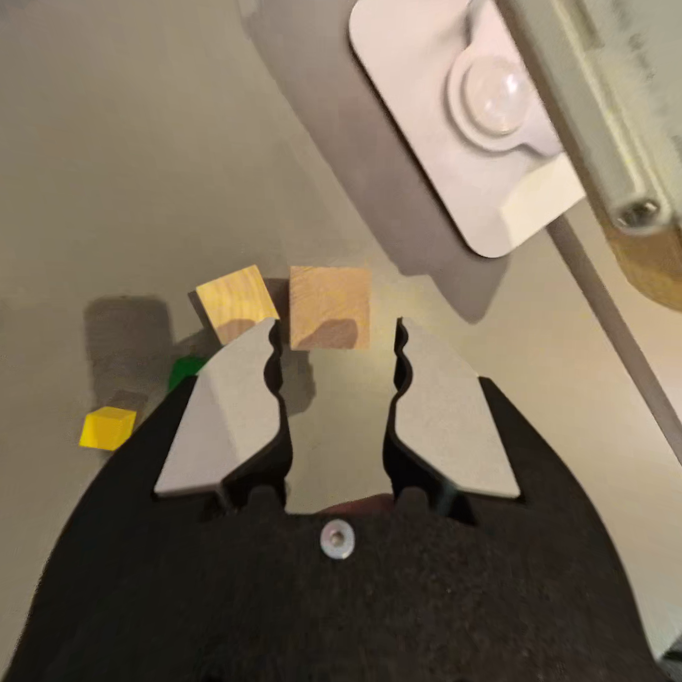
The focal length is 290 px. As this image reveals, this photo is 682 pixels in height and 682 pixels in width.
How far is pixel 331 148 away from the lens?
0.222m

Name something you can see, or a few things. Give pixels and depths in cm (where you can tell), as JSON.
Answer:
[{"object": "green cube", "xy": [184, 369]}, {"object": "smaller plain wood cube", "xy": [236, 302], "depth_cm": 17.7}, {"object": "biggest plain wood cube", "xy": [329, 307], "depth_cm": 17.6}, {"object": "small yellow cube", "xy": [107, 428], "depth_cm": 18.3}]

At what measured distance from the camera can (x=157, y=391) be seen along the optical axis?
0.206 m

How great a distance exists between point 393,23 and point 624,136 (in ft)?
0.700

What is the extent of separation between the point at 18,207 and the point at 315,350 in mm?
214

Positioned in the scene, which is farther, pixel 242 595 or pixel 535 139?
pixel 535 139

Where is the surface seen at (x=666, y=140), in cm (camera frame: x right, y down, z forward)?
(12.8, -7.9, 11.3)

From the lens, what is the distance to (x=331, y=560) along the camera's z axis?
0.154ft

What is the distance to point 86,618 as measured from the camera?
4.3cm

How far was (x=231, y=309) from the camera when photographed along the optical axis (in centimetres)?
17.6

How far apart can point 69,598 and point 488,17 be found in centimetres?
39.4

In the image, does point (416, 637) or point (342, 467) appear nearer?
point (416, 637)

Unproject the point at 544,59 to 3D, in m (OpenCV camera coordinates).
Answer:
(0.080, -0.111, 0.112)

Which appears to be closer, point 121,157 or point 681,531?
point 121,157

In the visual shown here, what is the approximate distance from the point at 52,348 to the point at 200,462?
0.206 m

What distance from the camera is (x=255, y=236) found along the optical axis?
21.4 centimetres

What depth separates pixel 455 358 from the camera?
9.9 cm

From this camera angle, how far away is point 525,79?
237mm
